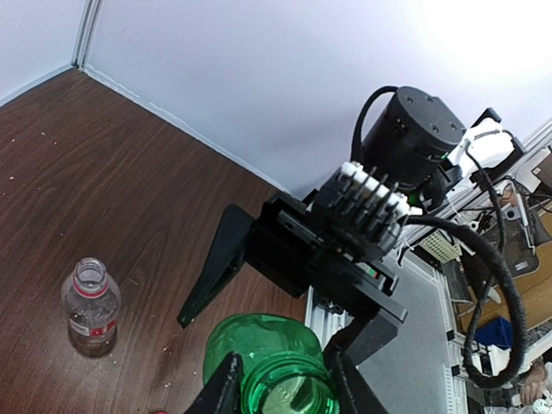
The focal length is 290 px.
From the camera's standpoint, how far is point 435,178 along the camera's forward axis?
24.5cm

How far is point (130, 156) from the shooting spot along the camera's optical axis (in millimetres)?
472

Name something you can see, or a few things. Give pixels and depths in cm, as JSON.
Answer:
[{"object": "grey floor", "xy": [418, 345], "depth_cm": 61.1}]

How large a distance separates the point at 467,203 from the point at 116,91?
2.920 feet

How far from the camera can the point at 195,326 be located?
0.371 metres

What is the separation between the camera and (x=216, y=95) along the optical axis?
0.594 meters

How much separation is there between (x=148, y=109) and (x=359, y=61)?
0.474 meters

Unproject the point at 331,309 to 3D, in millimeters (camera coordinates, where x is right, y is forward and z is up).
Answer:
(90, 523, -175)

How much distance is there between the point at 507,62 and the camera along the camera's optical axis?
0.421 meters

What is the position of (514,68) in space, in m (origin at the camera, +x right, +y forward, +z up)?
(0.485, 0.423, 0.310)

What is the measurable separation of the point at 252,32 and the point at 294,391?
0.590 m

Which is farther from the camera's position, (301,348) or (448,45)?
(448,45)

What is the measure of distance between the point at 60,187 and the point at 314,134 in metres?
0.510

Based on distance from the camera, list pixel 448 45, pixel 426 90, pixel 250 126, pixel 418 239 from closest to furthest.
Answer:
pixel 448 45 < pixel 426 90 < pixel 250 126 < pixel 418 239

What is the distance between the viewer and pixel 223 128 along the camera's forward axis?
0.647 m

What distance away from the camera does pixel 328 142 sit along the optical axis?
24.98 inches

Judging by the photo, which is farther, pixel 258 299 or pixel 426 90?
pixel 426 90

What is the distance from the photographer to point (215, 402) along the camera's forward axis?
0.205ft
